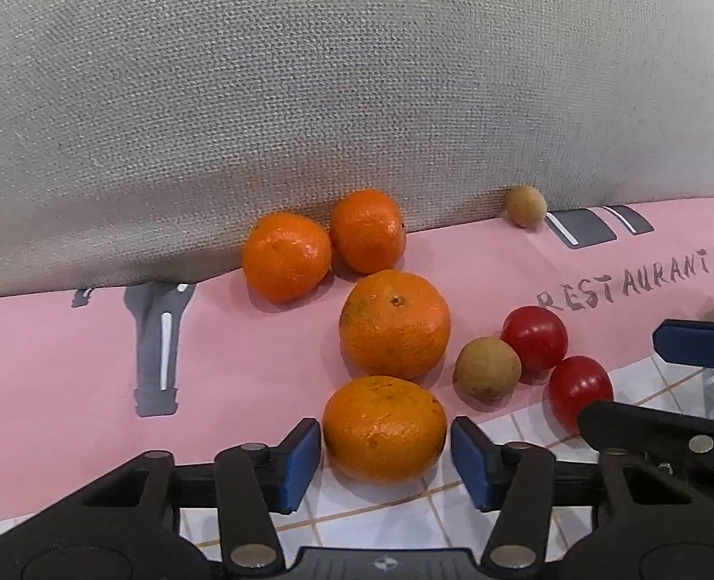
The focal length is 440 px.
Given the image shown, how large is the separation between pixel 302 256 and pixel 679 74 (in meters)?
0.306

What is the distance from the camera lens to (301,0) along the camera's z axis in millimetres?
177

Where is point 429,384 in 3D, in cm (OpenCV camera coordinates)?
(3.1, 4.1, 18.7)

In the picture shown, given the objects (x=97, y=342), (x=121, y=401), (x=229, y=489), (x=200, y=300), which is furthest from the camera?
(x=200, y=300)

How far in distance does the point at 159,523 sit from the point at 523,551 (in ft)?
0.201

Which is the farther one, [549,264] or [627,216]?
[627,216]

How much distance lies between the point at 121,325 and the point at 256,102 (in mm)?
126

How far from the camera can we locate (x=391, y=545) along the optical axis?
140 millimetres

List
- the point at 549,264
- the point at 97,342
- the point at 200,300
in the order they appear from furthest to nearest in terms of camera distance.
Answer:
the point at 549,264
the point at 200,300
the point at 97,342

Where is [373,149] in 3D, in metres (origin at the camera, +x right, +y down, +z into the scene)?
(0.008, -0.075, 0.227)

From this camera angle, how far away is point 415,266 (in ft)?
0.785

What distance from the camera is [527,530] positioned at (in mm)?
62

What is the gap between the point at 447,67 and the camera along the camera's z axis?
0.210 m

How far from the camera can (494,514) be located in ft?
0.492

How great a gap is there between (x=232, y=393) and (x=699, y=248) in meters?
0.318

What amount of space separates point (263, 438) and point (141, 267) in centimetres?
12.6

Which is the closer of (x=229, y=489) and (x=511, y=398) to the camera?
(x=229, y=489)

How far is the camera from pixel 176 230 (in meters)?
0.225

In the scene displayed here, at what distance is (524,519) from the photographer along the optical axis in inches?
2.59

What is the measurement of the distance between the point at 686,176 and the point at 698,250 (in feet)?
0.300

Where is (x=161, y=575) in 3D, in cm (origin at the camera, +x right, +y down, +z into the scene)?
(-3.0, 4.1, 5.1)

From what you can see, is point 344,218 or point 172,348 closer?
point 172,348

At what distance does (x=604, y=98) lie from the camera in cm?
23.8
